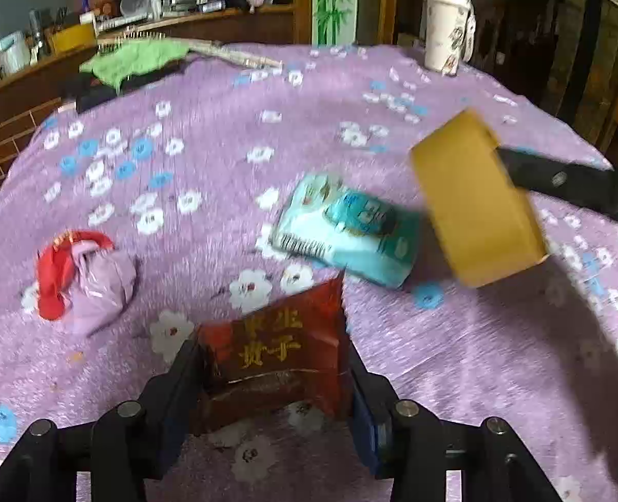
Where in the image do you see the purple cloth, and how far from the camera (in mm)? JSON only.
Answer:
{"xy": [220, 141], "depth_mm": 260}

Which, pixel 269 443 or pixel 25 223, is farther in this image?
pixel 25 223

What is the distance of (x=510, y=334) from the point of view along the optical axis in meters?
0.15

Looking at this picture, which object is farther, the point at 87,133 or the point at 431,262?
the point at 87,133

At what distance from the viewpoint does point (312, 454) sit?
0.11 metres

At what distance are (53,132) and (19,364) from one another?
1.012 feet

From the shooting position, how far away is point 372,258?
0.15 metres

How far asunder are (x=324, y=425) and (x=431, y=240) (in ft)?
0.43

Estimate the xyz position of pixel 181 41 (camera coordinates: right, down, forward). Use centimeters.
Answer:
(-18.9, -33.8, 39.1)

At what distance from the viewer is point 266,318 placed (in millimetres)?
110

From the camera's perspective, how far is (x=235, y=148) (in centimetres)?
25.1

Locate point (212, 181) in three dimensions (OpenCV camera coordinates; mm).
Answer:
(-69, -51, 219)

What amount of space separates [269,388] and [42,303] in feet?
0.39

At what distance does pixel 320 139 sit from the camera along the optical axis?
0.27 meters

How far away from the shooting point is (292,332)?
104 mm

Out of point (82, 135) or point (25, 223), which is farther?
point (82, 135)

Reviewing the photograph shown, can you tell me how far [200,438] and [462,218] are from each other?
0.13m

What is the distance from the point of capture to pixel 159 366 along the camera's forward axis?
4.86 inches
